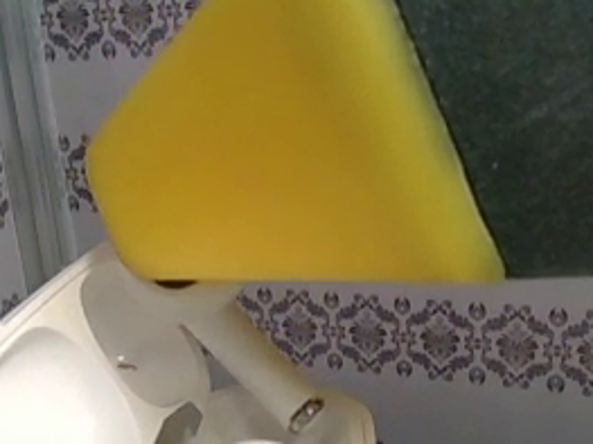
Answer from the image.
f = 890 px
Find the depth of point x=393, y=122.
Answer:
2.7 inches
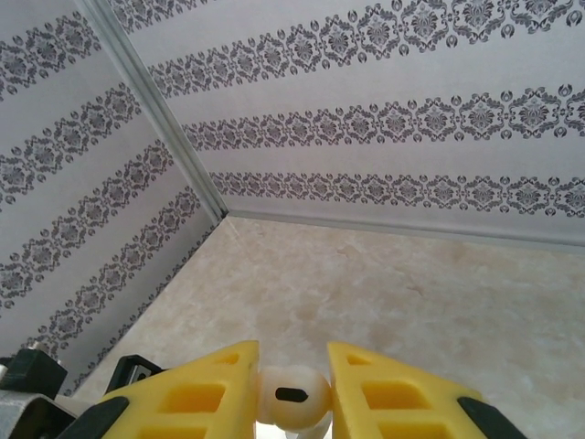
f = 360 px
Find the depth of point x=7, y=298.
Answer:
24.0 inches
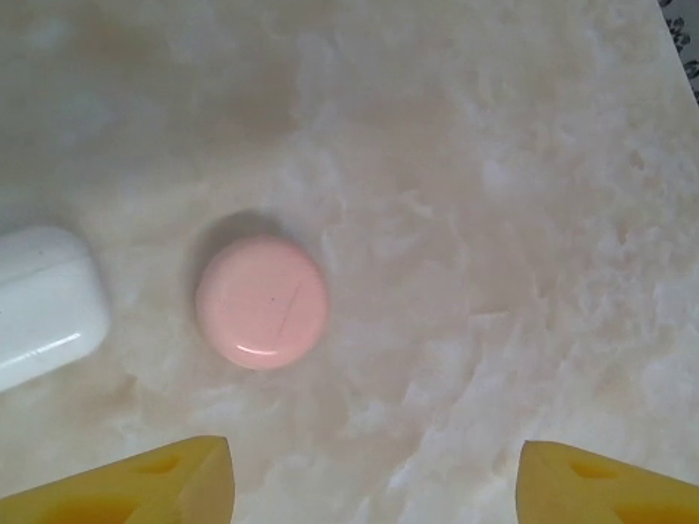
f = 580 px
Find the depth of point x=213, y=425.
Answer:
8.5 inches
